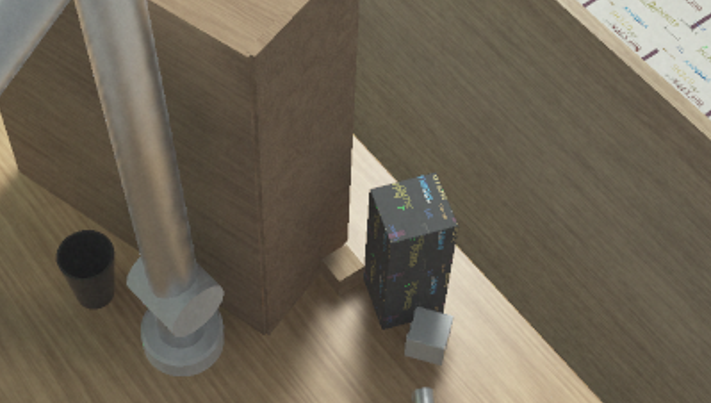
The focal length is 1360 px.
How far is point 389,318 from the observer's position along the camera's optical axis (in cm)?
154.6

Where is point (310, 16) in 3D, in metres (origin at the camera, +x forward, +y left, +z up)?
(1.184, 0.039, 0.161)

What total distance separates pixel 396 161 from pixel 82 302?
885mm

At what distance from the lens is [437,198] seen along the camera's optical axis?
4.701 feet

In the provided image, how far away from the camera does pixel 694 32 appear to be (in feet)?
8.626

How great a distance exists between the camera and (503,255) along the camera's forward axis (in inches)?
85.83

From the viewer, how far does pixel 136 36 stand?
104.4 cm

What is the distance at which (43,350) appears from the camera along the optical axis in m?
1.540

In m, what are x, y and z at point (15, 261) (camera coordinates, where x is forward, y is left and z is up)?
(1.600, 0.403, -0.071)

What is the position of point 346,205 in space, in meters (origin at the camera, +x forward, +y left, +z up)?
(1.555, 0.010, -0.005)

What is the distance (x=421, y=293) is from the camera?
4.983 ft

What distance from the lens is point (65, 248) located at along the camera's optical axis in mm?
1522

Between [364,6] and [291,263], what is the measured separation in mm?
732

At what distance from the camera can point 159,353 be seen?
1504mm
